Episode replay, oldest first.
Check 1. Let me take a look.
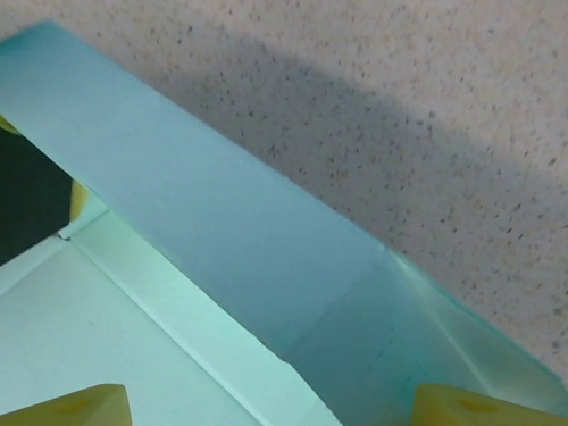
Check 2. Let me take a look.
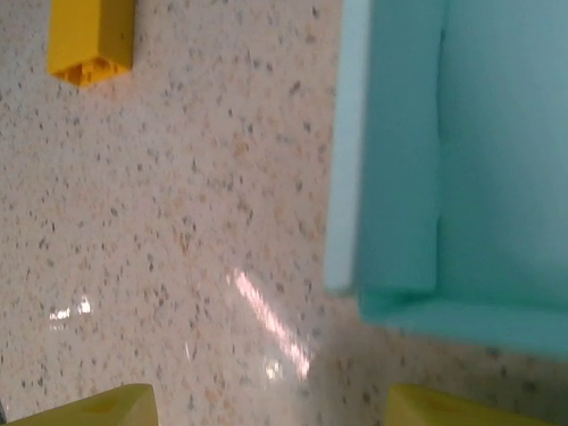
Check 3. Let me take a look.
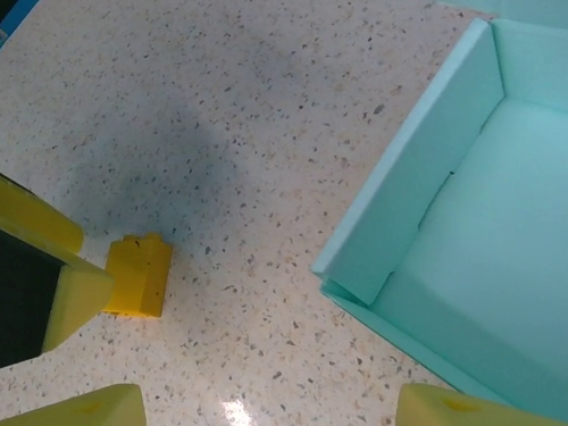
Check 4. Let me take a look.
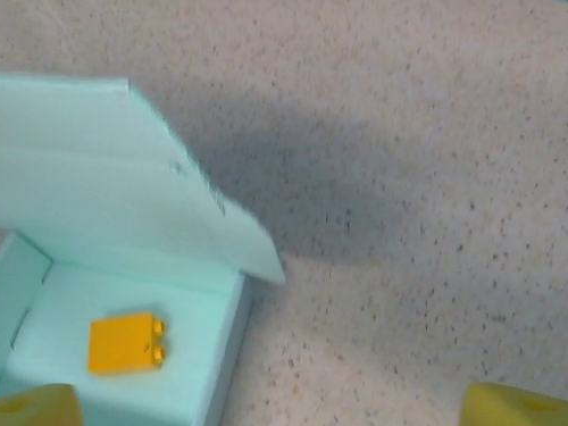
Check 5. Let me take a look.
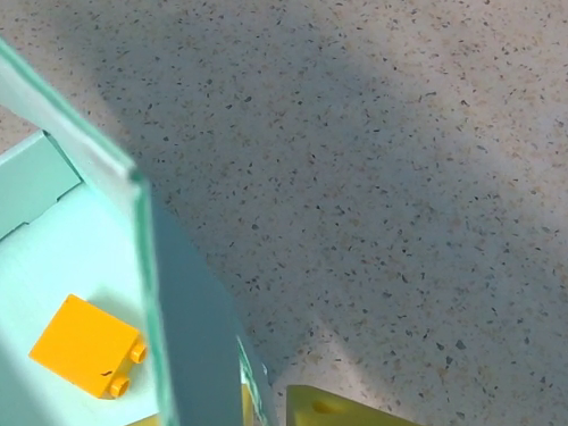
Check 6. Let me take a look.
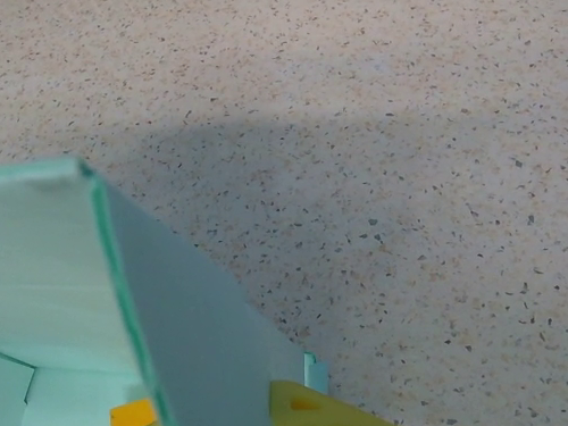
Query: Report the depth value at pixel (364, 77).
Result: 0.28m
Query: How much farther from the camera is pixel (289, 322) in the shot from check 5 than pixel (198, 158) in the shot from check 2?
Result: 0.06m
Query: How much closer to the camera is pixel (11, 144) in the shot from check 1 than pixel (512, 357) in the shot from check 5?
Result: 0.05m
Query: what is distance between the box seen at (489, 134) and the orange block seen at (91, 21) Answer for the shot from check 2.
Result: 0.14m
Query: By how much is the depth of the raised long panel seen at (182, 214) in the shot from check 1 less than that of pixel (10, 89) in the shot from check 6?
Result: 0.23m
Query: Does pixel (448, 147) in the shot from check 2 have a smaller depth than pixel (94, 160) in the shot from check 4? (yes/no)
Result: Yes
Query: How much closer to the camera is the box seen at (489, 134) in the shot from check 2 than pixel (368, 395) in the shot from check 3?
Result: 0.06m
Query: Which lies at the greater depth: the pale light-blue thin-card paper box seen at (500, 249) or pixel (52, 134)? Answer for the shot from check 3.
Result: Pixel (52, 134)
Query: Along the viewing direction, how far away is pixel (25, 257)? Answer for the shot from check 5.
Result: 0.22m
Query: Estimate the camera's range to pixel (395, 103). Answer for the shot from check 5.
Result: 0.26m
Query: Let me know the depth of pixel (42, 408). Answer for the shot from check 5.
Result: 0.19m
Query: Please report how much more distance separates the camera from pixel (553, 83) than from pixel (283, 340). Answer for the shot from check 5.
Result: 0.06m
